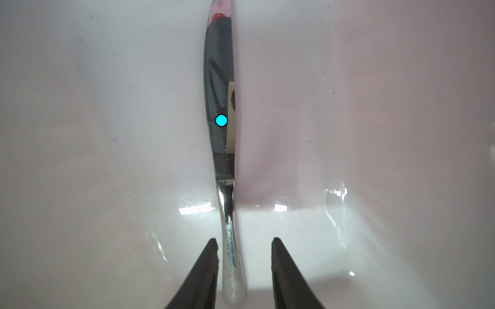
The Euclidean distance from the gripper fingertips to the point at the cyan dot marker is 6.7 centimetres.
